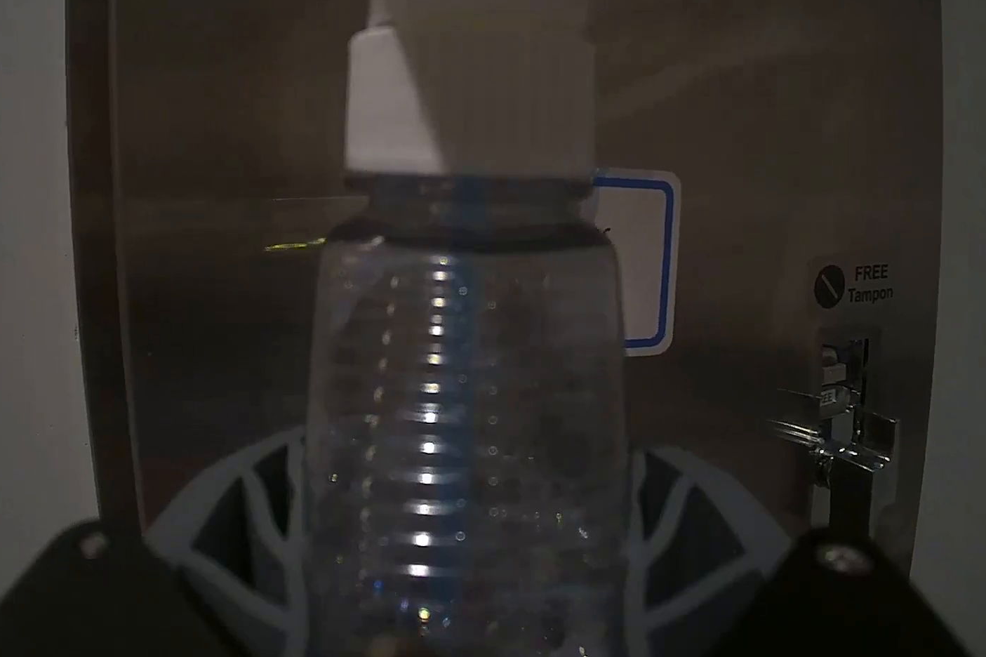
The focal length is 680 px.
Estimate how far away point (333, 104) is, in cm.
17.6
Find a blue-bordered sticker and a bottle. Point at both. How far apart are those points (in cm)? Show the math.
Blue-bordered sticker: at (632, 206), depth ≈ 21.2 cm
Bottle: at (464, 419), depth ≈ 7.5 cm
Gap across the image ≈ 5.9 cm
Depth gap = 21.2 - 7.5 = 13.7 cm
Distance = √(gap across the image² + depth gap²) = √(5.9² + 13.7²) = 14.9 cm
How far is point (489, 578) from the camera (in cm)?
7.9
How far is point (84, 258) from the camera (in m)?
0.20
